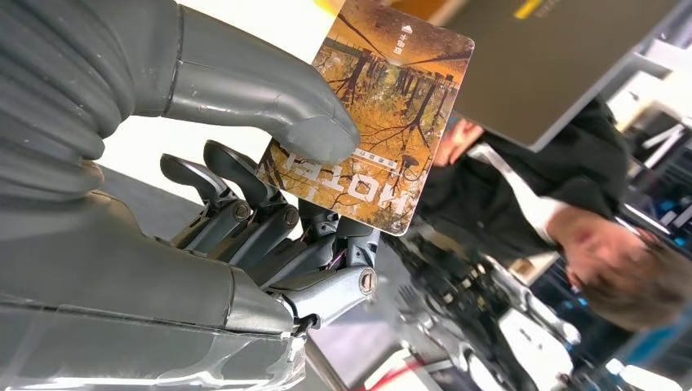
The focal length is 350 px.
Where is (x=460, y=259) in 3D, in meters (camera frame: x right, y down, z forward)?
(0.740, 0.379, 2.241)

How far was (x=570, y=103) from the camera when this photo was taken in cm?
32.6

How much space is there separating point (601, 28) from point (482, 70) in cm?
11.5

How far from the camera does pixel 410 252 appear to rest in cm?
228.8

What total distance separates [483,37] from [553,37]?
0.286 ft

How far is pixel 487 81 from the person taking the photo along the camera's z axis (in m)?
0.40

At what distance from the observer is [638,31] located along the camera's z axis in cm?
32.3

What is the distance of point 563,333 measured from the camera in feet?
6.33

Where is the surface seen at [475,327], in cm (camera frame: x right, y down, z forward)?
(71.3, 69.8, 191.0)

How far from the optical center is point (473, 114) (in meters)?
0.39

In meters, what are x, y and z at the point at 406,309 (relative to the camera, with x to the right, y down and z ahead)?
(0.359, 0.636, 2.033)

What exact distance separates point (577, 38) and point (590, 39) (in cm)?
1.3

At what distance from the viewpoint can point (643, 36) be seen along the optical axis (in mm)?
318

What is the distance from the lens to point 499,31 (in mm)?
431

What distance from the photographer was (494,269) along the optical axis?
2158 millimetres
